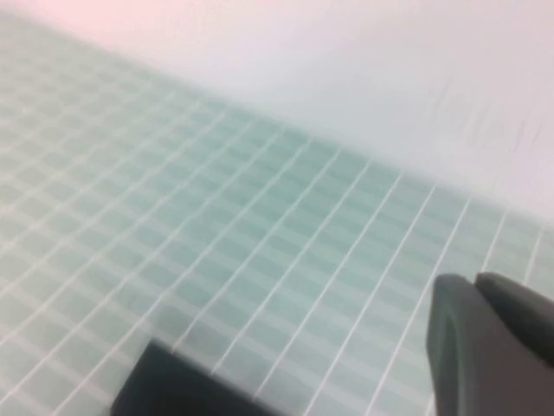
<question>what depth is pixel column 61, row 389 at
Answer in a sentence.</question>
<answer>Looking through the camera, pixel column 61, row 389 is about 18.8 inches away.</answer>
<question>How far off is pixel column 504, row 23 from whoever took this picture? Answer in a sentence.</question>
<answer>Looking through the camera, pixel column 504, row 23 is about 21.9 inches away.</answer>
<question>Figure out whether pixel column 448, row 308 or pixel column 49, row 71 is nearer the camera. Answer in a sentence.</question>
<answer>Between pixel column 49, row 71 and pixel column 448, row 308, the one closer to the camera is pixel column 448, row 308.</answer>
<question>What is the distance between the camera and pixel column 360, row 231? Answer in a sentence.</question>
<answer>The depth at pixel column 360, row 231 is 25.5 inches.</answer>
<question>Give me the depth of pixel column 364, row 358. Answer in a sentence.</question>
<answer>Pixel column 364, row 358 appears at a camera distance of 20.6 inches.</answer>
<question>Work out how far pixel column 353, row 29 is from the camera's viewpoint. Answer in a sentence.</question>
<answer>The range from the camera to pixel column 353, row 29 is 25.4 inches.</answer>
